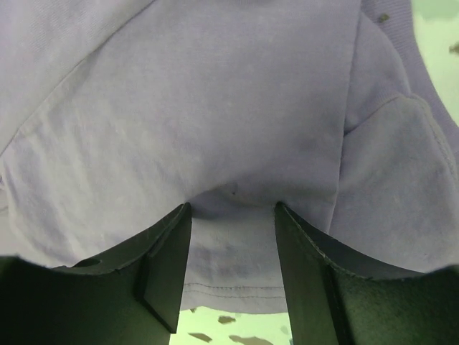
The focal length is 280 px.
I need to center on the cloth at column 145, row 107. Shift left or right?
Left
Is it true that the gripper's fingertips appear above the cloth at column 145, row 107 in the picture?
No
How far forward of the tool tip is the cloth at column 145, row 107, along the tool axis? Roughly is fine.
4 centimeters
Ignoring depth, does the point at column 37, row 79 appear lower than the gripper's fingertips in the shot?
No
